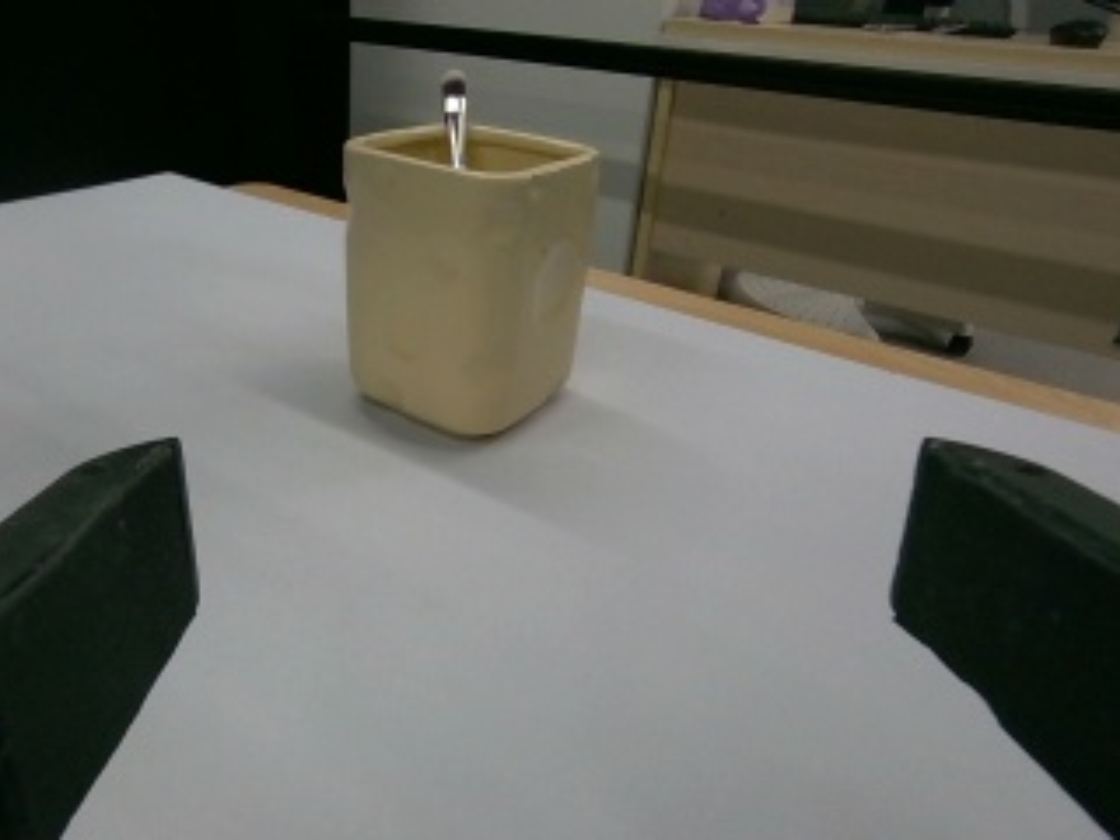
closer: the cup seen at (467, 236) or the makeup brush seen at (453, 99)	cup
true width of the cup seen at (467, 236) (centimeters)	9.5
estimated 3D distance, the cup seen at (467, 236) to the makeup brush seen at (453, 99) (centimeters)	9.0
